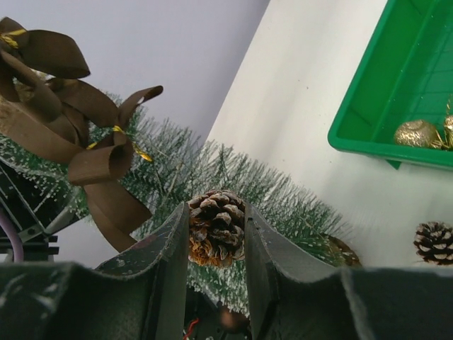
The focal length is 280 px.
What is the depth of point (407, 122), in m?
0.284
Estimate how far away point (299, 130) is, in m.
0.447
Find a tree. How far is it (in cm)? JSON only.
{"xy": [182, 170], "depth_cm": 22.0}
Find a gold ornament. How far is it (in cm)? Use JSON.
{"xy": [415, 134], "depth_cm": 26.6}
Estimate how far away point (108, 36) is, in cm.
61.6
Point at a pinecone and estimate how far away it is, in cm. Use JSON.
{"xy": [433, 242], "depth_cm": 22.7}
